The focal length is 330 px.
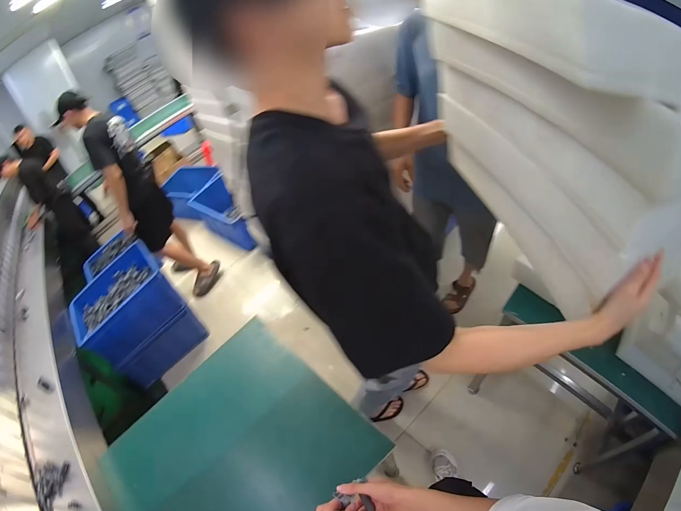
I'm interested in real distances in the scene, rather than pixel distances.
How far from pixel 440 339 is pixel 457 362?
1.55 inches

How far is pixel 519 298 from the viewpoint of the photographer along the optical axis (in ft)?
2.91

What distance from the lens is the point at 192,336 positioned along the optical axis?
166.8cm

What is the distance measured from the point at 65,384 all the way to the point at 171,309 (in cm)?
67.6

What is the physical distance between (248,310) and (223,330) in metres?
0.18

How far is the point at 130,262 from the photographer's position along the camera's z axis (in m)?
1.58

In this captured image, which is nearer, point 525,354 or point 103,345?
point 525,354

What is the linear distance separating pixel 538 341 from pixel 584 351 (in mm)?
559

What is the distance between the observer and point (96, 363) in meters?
1.31

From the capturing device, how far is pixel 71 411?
2.884ft

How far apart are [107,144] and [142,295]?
760mm

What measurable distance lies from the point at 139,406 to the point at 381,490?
175.6cm

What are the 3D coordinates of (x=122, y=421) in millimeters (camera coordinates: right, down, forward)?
(-1312, 997, 1517)

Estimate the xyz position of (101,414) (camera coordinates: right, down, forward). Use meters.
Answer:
(-1.388, 0.919, 1.407)

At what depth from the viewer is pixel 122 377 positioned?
4.710ft

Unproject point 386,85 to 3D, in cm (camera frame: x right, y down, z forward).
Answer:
(18.9, -65.9, 116.2)

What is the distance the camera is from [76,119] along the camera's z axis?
1.15 meters

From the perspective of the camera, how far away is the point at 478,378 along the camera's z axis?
1300 mm

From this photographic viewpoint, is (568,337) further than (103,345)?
No

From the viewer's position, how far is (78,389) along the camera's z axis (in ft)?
3.17
